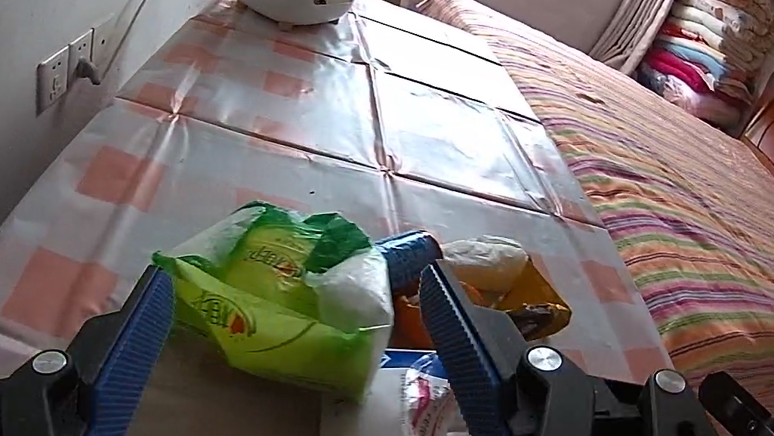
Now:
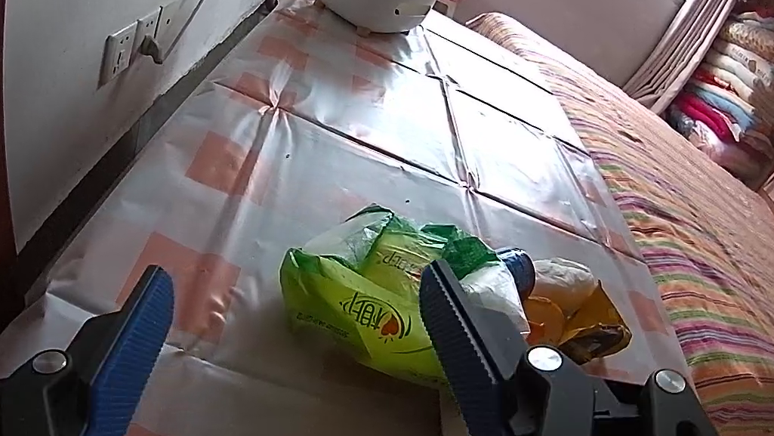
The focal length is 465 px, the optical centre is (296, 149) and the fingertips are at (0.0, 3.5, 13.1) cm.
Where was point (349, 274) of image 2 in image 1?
[198, 273]
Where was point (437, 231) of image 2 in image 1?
[320, 221]
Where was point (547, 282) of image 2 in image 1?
[466, 263]
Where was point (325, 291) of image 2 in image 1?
[181, 292]
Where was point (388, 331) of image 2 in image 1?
[236, 329]
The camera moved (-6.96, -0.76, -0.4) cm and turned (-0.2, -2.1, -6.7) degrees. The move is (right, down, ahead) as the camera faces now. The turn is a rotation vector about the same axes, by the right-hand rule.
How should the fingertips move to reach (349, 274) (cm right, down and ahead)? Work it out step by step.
Match in image 1: (198, 273)
Lens distortion: small
Corrected for the turn = (198, 273) rotated by (0.2, 2.1, 6.7) degrees = (202, 259)
Disparity in x = 202 - 349 = -147 px
Pixels from centre = 202 - 296 = -94 px
Depth = (focal length × move right - pixels from centre × move ahead) / disparity = (465 × (-6.96) - (-94) × (-0.4)) / (-147) = (-3236.4 - 37.6) / (-147) = -3274 / (-147) = 22.3 cm
Right of the camera ≈ 2.6 cm
Down from the camera ≈ 6.2 cm
From the fingertips = (right, down, depth) - fingertips = (2.6, 6.2, 22.3) - (0.0, 3.5, 13.1) = (2.6, 2.7, 9.2) cm
Would the fingertips close on that exact spot? no
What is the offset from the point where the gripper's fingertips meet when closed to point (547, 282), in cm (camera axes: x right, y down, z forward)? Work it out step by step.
Match in image 1: (466, 263)
Lens distortion: too large to triangulate
Estimated depth ≈ 30.5 cm
Right of the camera ≈ 19.0 cm
Down from the camera ≈ 10.0 cm
From the fingertips = (right, down, depth) - fingertips = (19.0, 10.0, 30.5) - (0.0, 3.5, 13.1) = (19.0, 6.5, 17.4) cm
Would the fingertips close on that exact spot? no
